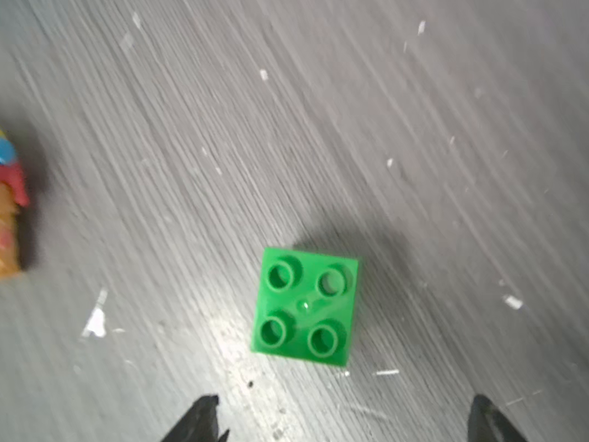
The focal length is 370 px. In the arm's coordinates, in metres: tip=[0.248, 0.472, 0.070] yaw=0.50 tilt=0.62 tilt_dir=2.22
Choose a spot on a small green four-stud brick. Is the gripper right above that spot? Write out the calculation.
Small green four-stud brick: at (305, 307)
Going straight down, the gripper lands at: (364, 357)
Error right in the image ≈ -0.017 m
Error up in the image ≈ 0.023 m
Image right, in the arm's axes = (cos(yaw), sin(yaw)) = (cos(0.50), sin(0.50)) = (0.878, 0.479)
Image up, in the arm's axes = (-sin(yaw), cos(yaw)) = (-0.479, 0.878)
Move = error right * image right + error up * image up = -0.017 * (0.878, 0.479) + 0.023 * (-0.479, 0.878) = (-0.026, 0.012) m
New position = tip + move = (0.248, 0.472) + (-0.026, 0.012) = (0.222, 0.484) m
Distance to move = sqrt((-0.026)^2 + 0.012^2) = 0.029 m
Lined up (within 0.02 m)? 0.029 >= 0.02, so no
